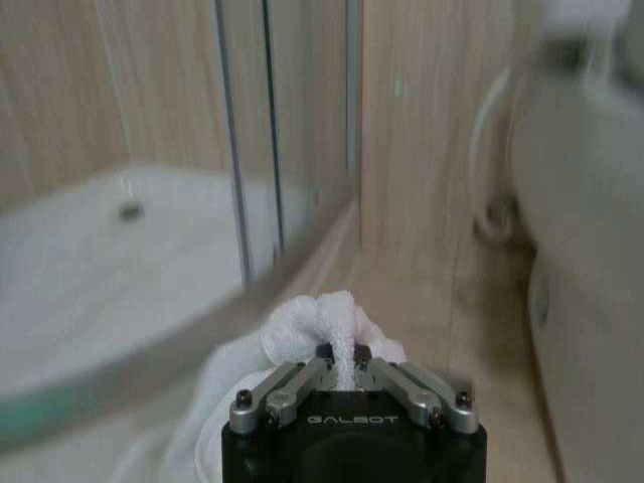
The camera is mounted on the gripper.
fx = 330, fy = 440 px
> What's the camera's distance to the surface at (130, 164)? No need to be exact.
46 inches
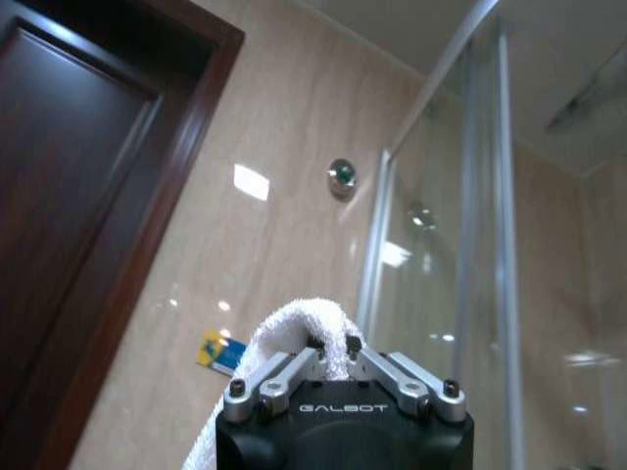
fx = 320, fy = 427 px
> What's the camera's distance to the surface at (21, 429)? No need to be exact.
27 inches
